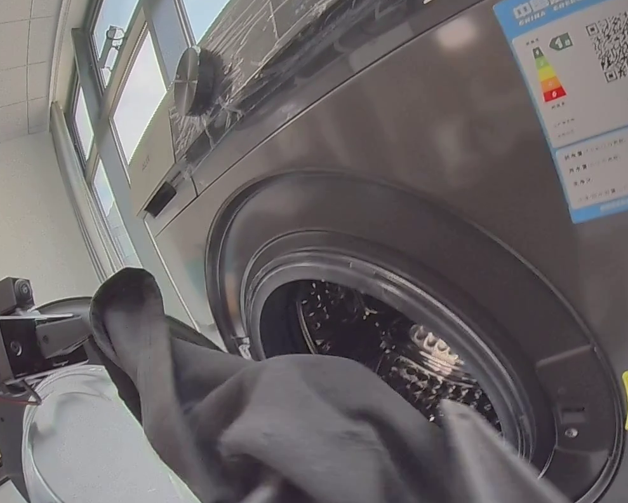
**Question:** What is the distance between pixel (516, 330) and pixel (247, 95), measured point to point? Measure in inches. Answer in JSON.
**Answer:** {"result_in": 9.5}

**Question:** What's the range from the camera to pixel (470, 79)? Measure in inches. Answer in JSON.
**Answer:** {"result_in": 5.1}

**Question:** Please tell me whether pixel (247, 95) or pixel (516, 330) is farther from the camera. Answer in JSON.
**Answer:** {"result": "pixel (247, 95)"}

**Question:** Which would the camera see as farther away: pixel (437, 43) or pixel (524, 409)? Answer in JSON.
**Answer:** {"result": "pixel (524, 409)"}

